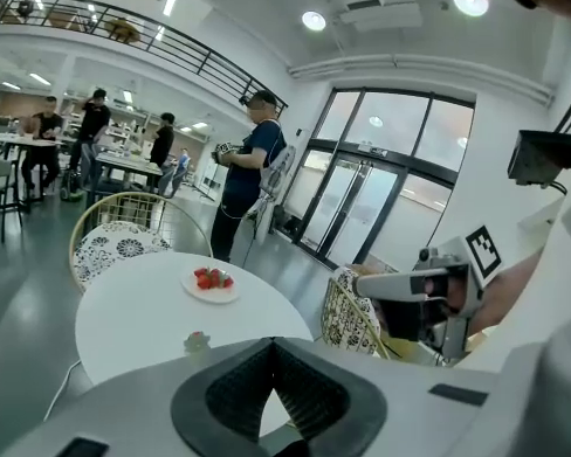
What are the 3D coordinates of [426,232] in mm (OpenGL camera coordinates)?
(2512, 5, -2754)

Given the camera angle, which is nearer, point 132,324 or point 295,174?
point 132,324

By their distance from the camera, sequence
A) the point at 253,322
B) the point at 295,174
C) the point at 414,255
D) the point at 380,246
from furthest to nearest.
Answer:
1. the point at 295,174
2. the point at 380,246
3. the point at 414,255
4. the point at 253,322

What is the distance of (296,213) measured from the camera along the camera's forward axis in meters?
4.494

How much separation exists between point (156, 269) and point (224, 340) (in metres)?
0.252

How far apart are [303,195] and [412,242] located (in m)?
2.642

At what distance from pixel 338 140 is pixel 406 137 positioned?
59.53 inches

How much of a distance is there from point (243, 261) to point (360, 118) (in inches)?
163.47

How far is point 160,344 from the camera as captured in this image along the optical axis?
19.9cm

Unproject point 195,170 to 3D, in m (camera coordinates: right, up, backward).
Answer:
(-2.834, 1.960, -5.229)

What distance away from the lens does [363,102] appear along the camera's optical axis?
12.525 feet

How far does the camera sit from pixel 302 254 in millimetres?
3855

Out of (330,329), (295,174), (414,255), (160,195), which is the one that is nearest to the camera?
(330,329)

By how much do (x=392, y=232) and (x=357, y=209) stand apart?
842 mm

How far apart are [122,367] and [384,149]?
4377 millimetres

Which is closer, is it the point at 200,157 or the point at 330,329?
the point at 330,329

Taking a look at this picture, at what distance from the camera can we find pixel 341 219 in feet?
12.449

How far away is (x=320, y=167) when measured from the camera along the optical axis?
432.1 cm

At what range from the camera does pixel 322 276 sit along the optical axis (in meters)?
3.068

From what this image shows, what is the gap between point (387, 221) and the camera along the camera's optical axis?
126.63 inches

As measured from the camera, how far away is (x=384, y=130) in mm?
3436

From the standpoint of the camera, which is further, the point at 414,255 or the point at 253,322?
the point at 414,255

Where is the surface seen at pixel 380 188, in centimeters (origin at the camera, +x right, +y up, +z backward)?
(191.6, 83.0, -339.2)
